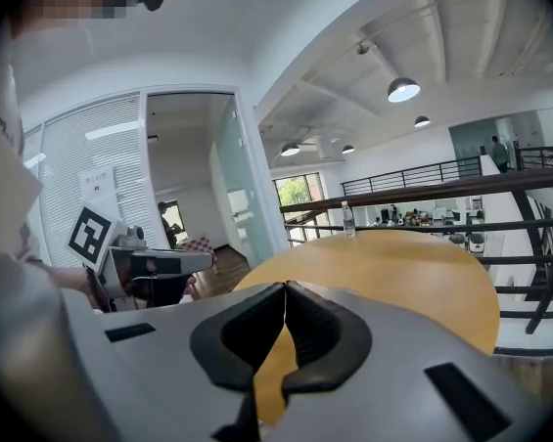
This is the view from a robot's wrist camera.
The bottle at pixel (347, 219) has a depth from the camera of 0.80 m.
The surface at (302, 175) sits 5.91 m from the camera.
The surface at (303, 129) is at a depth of 4.36 m.
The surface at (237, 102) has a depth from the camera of 1.23 m.
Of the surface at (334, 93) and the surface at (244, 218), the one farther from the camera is the surface at (334, 93).
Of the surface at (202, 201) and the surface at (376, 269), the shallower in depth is the surface at (376, 269).
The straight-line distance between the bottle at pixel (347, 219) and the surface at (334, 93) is 3.79 m.
